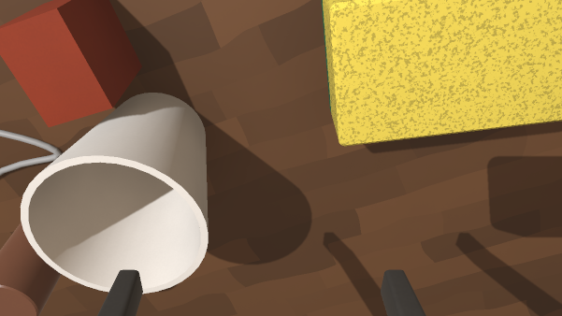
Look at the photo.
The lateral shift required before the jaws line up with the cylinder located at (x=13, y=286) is 11.1 cm left.
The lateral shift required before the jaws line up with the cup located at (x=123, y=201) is 7.2 cm left.
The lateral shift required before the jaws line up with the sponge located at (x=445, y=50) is 7.4 cm right.
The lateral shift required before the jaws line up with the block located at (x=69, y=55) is 7.5 cm left.
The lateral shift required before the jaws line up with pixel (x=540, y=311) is 20.2 cm right.
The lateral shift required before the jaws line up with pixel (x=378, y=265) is 7.8 cm right.
